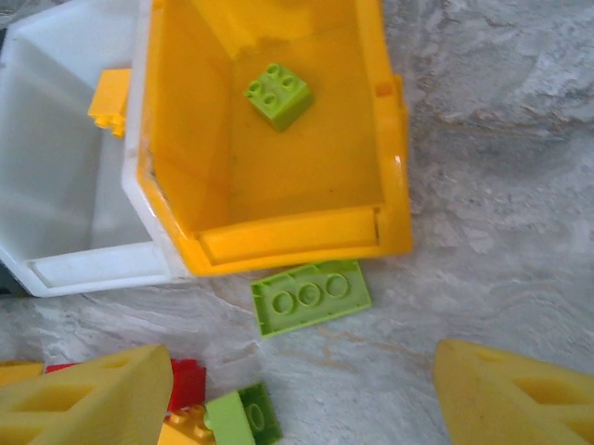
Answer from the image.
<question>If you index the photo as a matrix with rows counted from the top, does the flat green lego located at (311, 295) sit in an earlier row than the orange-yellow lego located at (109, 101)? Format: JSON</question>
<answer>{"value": "no"}</answer>
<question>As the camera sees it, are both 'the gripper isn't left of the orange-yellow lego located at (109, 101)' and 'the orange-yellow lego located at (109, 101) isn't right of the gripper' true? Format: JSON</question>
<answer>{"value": "yes"}</answer>
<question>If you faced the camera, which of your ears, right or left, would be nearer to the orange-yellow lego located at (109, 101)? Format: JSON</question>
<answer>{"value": "right"}</answer>
